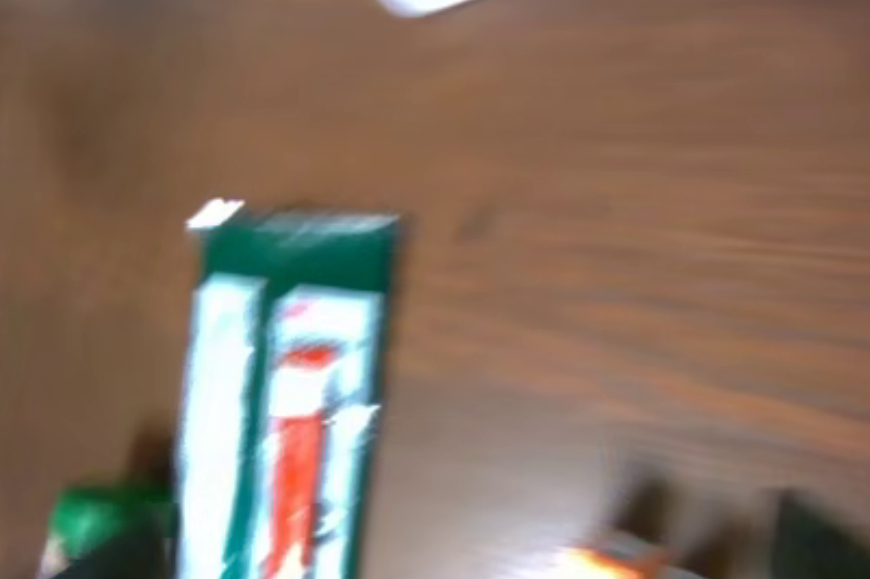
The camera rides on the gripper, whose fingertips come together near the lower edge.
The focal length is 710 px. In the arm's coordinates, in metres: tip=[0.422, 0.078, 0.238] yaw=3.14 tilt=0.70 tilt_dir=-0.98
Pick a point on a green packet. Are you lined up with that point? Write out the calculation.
Green packet: pixel (283, 365)
Where the gripper would land if it went straight down: (690, 446)
Offset right in the picture: about -0.219 m
Offset up in the picture: about 0.039 m
Picture right, in the arm's axes = (cos(yaw), sin(yaw)) = (cos(3.14), sin(3.14)) = (-1.000, 0.002)
Picture up, in the arm's axes = (-sin(yaw), cos(yaw)) = (-0.002, -1.000)
Move = offset right * picture right + offset up * picture up = -0.219 * (-1.000, 0.002) + 0.039 * (-0.002, -1.000) = (0.219, -0.039) m
Goal = tip + move = (0.422, 0.078) + (0.219, -0.039) = (0.641, 0.039) m
Length of the move = sqrt(0.219^2 + (-0.039)^2) = 0.222 m
Lined up (within 0.02 m)? 0.222 >= 0.02, so no
